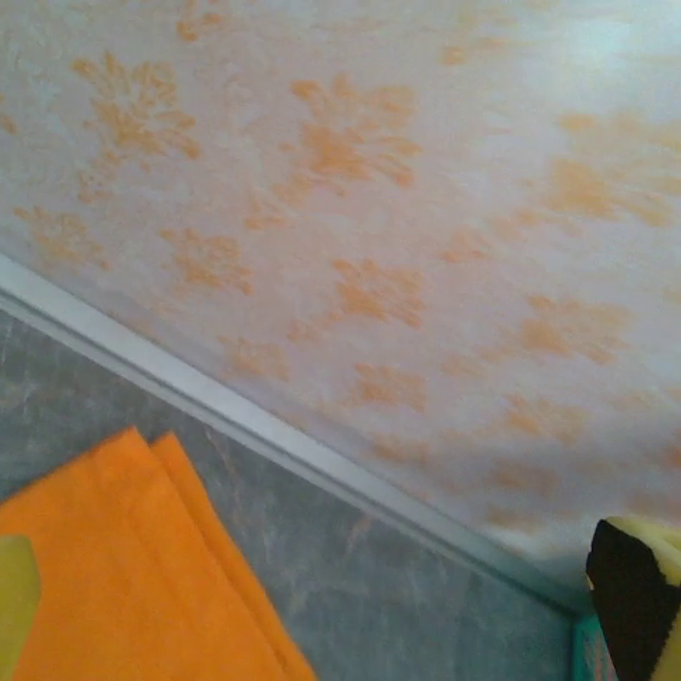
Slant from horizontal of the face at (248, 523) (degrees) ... 0
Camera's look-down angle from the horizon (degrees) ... 45
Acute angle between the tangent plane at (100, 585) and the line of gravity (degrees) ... 89
